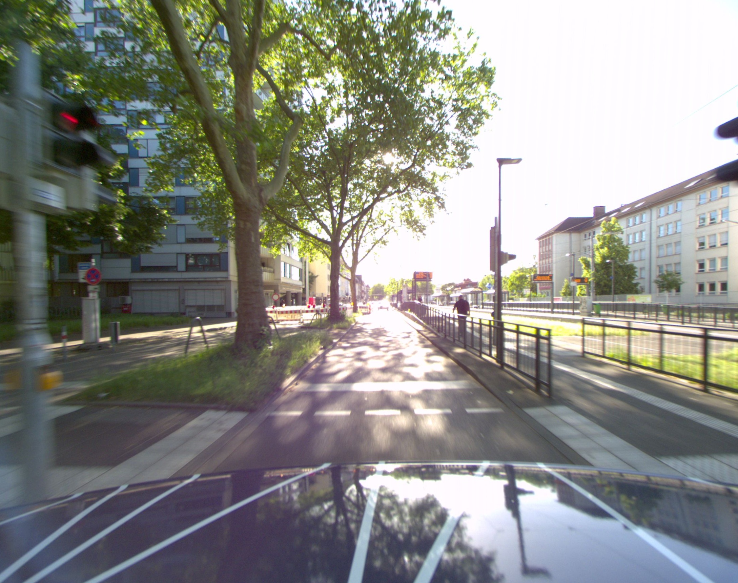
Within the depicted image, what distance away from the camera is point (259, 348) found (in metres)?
7.19

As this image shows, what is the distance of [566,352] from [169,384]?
31.2 ft

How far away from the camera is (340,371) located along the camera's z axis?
25.2ft

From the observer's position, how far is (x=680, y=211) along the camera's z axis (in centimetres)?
4584

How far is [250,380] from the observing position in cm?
560

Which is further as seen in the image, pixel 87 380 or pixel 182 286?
pixel 182 286

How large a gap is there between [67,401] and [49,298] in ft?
128

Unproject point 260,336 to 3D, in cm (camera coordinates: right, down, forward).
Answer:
(-260, 110, 748)

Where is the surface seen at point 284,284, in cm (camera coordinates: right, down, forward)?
(-1006, -72, 3757)

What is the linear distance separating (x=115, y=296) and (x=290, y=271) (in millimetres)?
17542

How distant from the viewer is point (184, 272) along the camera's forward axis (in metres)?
30.7

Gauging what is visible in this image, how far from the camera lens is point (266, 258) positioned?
3597cm

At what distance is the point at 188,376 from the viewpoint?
5.76 metres

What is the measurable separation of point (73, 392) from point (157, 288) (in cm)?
2891

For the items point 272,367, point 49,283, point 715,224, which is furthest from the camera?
point 715,224

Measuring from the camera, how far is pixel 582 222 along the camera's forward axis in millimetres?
71386

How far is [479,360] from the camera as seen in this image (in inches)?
295

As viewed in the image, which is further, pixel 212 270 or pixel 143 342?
pixel 212 270

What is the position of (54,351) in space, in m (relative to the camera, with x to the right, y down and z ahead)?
(-10.96, 2.11, 11.16)

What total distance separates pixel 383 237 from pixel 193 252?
61.9 ft

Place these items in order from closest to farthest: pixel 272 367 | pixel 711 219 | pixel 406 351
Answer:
pixel 272 367 < pixel 406 351 < pixel 711 219

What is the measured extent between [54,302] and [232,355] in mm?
38657

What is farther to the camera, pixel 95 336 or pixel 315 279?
pixel 315 279
